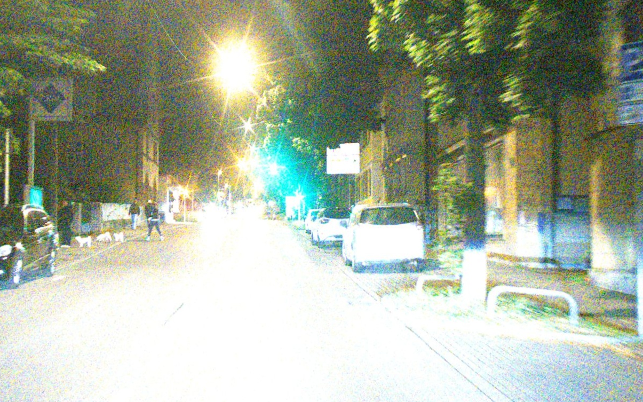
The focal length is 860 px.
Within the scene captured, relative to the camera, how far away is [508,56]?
11.9m

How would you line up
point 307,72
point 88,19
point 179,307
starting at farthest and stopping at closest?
point 307,72 → point 88,19 → point 179,307

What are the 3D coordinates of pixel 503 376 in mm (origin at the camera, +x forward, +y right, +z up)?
(8018, 1676, -1538)

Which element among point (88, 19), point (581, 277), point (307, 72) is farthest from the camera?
point (307, 72)

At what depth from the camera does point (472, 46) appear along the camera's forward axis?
11.5m

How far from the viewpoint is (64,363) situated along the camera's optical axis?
8246 mm

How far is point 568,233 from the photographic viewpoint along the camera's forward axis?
21.1m

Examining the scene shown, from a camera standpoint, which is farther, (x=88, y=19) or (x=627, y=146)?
(x=88, y=19)

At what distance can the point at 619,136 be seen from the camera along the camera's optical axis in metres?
15.1

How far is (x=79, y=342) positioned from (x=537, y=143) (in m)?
14.3

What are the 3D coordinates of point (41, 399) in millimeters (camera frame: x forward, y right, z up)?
(6832, -2248, -1516)

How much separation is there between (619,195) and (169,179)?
66170 mm

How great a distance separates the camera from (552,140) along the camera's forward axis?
2121 centimetres

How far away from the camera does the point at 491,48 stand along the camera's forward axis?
11.1m

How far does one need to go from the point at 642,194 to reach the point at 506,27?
16.6 ft

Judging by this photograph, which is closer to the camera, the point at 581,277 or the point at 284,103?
the point at 581,277

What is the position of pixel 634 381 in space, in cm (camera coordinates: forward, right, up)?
(769, 274, -151)

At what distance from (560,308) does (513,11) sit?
12.8ft

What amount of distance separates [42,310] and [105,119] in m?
51.0

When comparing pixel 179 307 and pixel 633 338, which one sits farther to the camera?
pixel 179 307

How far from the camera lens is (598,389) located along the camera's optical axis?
7369 millimetres

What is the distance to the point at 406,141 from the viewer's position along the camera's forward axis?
37808mm

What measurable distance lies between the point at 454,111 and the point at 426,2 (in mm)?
1637
